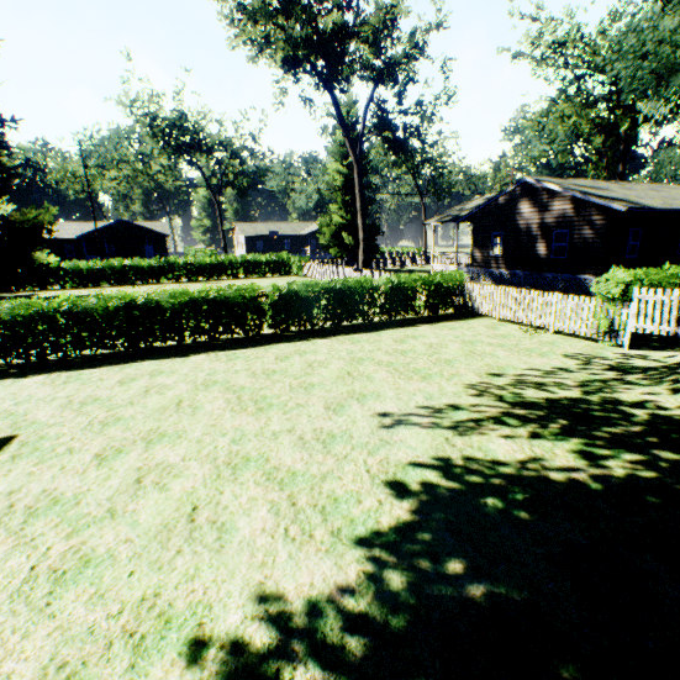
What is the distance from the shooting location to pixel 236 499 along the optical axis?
523 cm

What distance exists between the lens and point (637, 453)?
590 centimetres

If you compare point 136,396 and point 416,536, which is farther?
point 136,396

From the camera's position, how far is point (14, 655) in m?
3.29

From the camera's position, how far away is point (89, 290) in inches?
1215

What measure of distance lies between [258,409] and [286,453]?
198 cm

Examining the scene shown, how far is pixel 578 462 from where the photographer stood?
5.74m

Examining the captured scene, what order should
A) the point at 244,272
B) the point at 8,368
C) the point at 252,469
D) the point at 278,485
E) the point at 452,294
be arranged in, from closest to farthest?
the point at 278,485
the point at 252,469
the point at 8,368
the point at 452,294
the point at 244,272

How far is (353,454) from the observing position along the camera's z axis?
6.20 metres

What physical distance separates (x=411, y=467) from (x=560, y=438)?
2720 millimetres

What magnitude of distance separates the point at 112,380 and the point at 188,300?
146 inches

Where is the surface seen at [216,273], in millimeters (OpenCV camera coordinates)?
(-11447, -6135, 37433)

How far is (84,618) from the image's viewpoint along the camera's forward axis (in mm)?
3599

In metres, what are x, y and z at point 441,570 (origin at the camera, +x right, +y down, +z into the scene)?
(1.04, 2.37, 3.93)

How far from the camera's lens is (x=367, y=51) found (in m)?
26.2

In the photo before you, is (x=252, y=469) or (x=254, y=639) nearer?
(x=254, y=639)

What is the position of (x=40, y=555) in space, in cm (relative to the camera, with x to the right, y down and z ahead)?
(-332, 240, 439)

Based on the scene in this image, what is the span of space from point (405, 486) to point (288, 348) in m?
7.95

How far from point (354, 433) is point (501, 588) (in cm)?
354

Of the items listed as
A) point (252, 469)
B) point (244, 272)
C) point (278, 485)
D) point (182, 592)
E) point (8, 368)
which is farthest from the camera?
point (244, 272)

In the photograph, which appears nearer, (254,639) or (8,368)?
(254,639)

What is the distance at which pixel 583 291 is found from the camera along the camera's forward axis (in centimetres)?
2282

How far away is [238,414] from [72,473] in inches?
111
